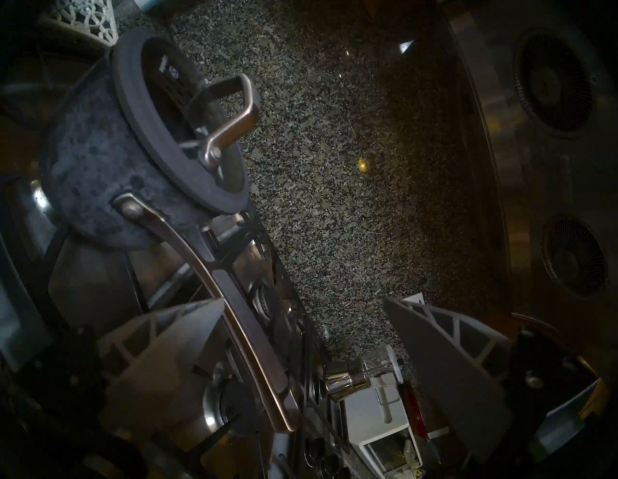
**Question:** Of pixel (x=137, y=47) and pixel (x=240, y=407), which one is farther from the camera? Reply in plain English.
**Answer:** Comparing pixel (x=137, y=47) and pixel (x=240, y=407), the more distant object is pixel (x=240, y=407).

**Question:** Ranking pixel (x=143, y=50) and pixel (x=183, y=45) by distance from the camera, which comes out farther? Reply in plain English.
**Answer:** Between pixel (x=143, y=50) and pixel (x=183, y=45), the more distant from the lens is pixel (x=183, y=45).

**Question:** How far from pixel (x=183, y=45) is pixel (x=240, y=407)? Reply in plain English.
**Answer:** Measured point to point, pixel (x=240, y=407) and pixel (x=183, y=45) are 29.7 inches apart.

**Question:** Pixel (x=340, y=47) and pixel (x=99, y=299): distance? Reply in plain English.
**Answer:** From pixel (x=340, y=47) to pixel (x=99, y=299) it is 25.1 inches.

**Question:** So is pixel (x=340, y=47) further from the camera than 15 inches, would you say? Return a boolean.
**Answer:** True

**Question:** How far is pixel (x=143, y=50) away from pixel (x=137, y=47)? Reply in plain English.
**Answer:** A straight line from pixel (x=143, y=50) to pixel (x=137, y=47) would be 0.3 inches long.

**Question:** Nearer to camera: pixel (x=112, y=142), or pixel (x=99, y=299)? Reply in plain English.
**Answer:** Between pixel (x=112, y=142) and pixel (x=99, y=299), the one closer to the camera is pixel (x=112, y=142).

